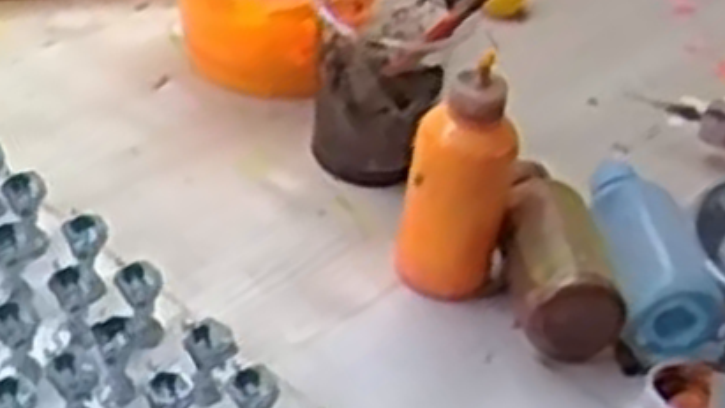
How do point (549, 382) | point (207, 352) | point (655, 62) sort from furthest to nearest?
point (655, 62), point (549, 382), point (207, 352)

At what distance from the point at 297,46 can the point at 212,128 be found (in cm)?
5.2

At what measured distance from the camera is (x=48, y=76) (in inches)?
23.83

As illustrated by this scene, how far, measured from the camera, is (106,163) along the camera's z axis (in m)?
0.563

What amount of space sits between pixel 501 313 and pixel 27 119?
0.737 ft

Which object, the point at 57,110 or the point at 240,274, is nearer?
the point at 240,274

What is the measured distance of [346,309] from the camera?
0.502 metres

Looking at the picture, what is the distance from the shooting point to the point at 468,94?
47.5 cm

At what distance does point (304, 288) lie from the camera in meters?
0.511

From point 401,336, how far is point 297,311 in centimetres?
4.0

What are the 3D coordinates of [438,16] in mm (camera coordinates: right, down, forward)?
(31, -78, 563)

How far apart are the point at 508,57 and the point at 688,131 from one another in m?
0.102

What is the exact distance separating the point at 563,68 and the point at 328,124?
164 mm

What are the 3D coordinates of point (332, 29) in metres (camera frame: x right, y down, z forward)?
(-0.012, -0.067, 0.519)

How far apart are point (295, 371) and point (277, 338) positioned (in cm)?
1.8

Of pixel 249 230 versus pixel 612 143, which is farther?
pixel 612 143

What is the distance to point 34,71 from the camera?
0.606m

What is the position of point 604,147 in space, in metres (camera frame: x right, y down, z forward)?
(0.108, -0.025, 0.616)

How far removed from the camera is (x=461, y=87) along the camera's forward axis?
479mm

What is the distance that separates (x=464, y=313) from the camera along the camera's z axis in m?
0.509

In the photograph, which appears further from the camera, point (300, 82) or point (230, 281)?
point (300, 82)

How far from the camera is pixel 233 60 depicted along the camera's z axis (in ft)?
1.951

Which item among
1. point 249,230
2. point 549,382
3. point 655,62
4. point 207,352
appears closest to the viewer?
point 207,352
